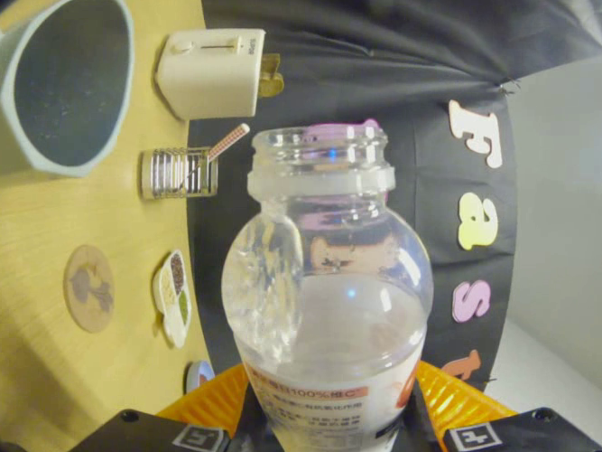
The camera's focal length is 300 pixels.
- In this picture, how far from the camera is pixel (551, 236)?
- 1268 millimetres.
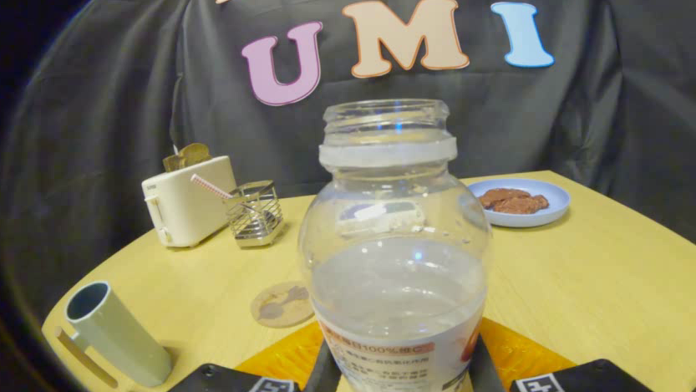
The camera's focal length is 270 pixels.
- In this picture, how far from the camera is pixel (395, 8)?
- 651 millimetres.
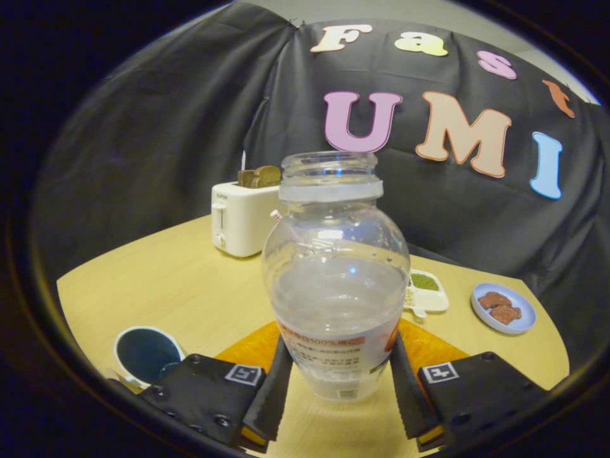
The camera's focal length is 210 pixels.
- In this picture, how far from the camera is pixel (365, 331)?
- 70 millimetres.
